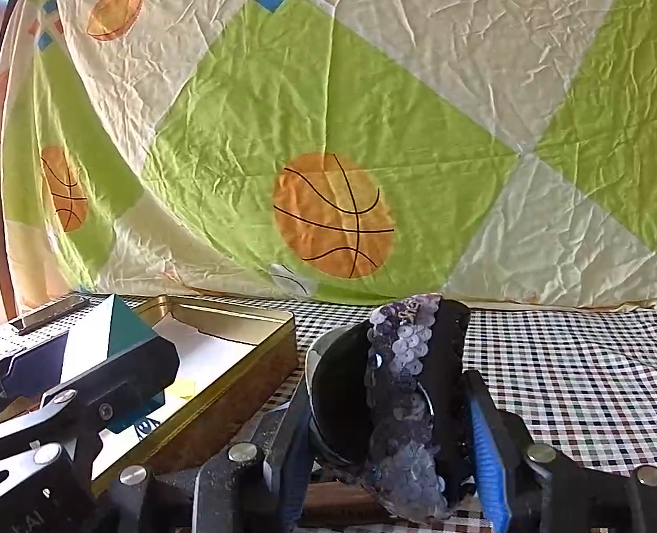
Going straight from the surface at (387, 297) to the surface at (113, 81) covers 22 inches.
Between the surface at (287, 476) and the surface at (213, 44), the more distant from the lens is the surface at (213, 44).
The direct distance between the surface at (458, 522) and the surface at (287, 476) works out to 6 inches.
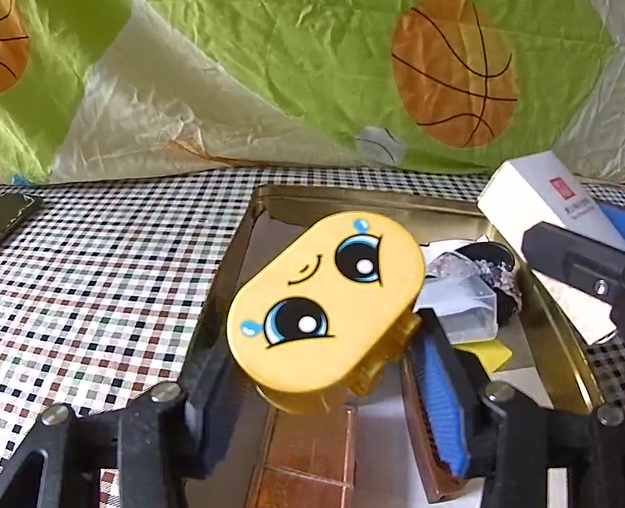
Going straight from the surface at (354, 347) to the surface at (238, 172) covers 14 inches.
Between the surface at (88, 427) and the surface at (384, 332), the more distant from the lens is the surface at (384, 332).
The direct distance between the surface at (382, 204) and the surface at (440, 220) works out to 2 inches.
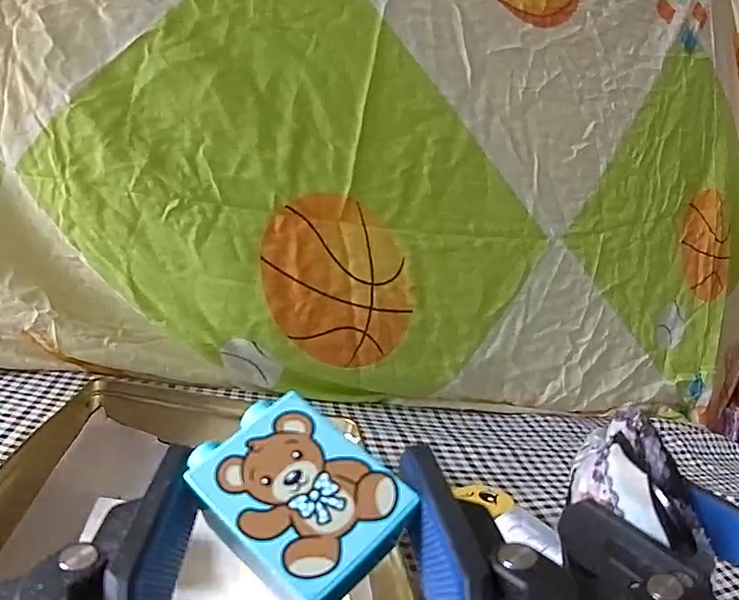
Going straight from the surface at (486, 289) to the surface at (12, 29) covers 21 inches.
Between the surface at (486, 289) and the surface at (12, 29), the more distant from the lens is the surface at (486, 289).
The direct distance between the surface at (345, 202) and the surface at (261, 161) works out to 3 inches.
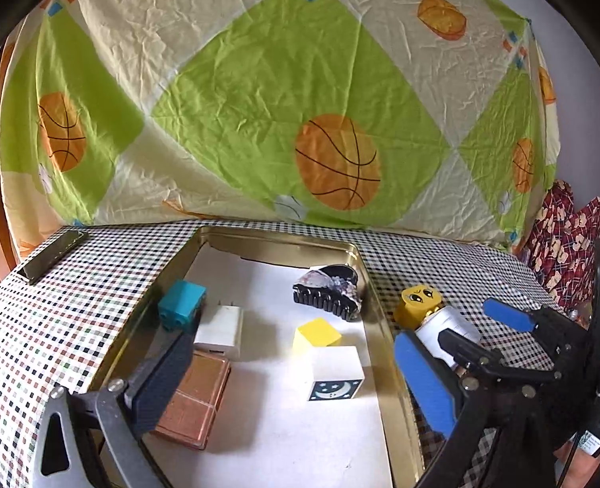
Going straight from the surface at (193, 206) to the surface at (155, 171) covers 4 inches.
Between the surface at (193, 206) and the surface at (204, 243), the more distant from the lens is the surface at (193, 206).
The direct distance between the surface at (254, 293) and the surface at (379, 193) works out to 11 inches.
